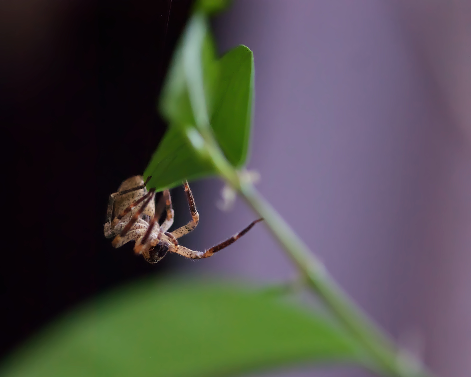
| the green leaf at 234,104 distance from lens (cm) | 8.2 |
